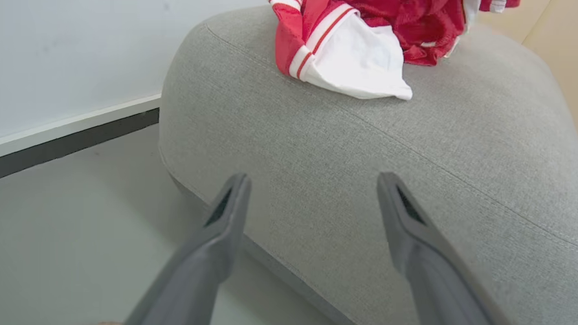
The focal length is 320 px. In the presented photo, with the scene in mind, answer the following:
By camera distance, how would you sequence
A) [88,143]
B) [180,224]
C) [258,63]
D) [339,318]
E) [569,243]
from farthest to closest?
[88,143] > [180,224] > [339,318] > [258,63] > [569,243]

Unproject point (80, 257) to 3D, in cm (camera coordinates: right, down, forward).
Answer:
(-29.9, 13.6, 46.4)

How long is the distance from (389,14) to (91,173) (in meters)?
0.559

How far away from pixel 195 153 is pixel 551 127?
17.65 inches

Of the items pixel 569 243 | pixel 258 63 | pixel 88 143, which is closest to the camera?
pixel 569 243

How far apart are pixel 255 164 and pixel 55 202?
37.5 centimetres

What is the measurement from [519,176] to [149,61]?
642mm

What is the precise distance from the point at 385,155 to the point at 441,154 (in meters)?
0.053

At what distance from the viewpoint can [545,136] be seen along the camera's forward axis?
33.9cm

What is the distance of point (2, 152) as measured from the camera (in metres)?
0.498

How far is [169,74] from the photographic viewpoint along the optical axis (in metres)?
0.419

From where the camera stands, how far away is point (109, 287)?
1.458 ft

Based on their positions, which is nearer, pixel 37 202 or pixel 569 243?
pixel 569 243

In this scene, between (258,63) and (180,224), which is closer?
(258,63)

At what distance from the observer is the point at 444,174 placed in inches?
11.30

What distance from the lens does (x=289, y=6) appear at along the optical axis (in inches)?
12.78

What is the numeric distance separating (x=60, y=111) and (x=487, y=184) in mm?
641

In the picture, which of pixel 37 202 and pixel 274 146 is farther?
pixel 37 202

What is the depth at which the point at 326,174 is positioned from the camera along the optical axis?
0.323 m

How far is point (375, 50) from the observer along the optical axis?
0.334 meters

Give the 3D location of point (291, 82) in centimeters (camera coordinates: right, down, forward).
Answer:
(0.4, -8.7, 34.0)

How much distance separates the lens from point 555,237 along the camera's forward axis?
262mm

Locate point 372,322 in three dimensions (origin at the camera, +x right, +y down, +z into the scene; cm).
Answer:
(9.8, 18.7, 36.5)
